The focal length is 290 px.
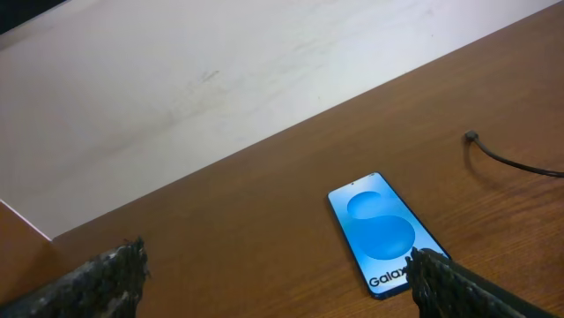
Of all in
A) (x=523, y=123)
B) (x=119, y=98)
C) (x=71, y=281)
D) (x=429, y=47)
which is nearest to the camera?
(x=71, y=281)

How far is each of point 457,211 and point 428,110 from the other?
0.739 feet

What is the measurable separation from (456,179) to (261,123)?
1.316 feet

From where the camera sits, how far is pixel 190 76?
0.56m

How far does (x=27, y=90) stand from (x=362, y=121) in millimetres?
632

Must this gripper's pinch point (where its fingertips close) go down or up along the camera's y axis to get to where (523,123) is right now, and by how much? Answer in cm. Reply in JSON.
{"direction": "up", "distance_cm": 7.9}

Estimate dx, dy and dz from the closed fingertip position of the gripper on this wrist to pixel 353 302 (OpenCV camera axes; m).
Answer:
(0.065, 0.094, 0.160)

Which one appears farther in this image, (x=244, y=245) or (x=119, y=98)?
(x=119, y=98)

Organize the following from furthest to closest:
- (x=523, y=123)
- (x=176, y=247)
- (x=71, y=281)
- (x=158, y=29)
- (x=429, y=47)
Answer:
(x=429, y=47), (x=158, y=29), (x=176, y=247), (x=523, y=123), (x=71, y=281)

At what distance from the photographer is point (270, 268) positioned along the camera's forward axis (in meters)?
0.33

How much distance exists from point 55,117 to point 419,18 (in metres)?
0.76

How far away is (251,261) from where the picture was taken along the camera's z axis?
13.79 inches

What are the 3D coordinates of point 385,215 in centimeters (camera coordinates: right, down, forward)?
(11.3, 6.1, 31.3)

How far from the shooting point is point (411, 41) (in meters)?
0.59

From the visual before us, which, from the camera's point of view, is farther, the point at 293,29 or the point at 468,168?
the point at 293,29

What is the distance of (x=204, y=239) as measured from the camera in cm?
42.7

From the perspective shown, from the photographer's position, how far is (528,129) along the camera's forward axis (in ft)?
1.11

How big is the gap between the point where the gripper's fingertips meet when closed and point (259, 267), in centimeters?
26.0

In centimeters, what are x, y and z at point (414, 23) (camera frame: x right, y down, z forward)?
(26.7, -27.5, 57.5)

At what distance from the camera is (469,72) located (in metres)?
0.51

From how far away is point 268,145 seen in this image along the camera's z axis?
60.4cm

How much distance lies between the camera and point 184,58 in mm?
547

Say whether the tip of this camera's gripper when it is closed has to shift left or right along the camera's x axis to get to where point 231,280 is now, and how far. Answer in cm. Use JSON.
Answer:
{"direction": "left", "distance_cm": 6.0}

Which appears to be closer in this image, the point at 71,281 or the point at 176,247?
the point at 71,281

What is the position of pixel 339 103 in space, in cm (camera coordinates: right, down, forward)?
(12.5, -12.2, 62.9)

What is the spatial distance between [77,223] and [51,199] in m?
0.08

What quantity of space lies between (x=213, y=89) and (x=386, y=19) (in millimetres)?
372
